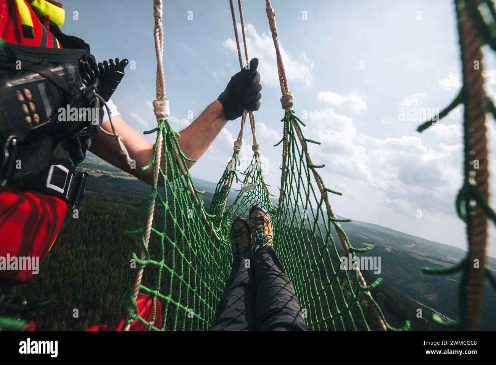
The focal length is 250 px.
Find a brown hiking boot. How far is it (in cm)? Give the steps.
Pixel: (260, 227)
Opposite edges: (258, 205), (261, 247)
Apparent size = sqrt((261 - 258)^2 + (247 - 205)^2) = 42 px
Physical size: about 25.4 cm
Depth = focal length * physical size / apparent size = 250 * 25.4 / 42 = 151.2 cm
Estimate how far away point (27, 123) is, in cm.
56.8
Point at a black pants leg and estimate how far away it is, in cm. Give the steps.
Pixel: (275, 295)
Opposite edges: (261, 247), (285, 330)
Apparent size = sqrt((285 - 261)^2 + (330 - 247)^2) = 86 px
Physical size: about 32.3 cm
Depth = focal length * physical size / apparent size = 250 * 32.3 / 86 = 93.9 cm
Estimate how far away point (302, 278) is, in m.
1.206
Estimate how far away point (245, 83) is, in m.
1.078
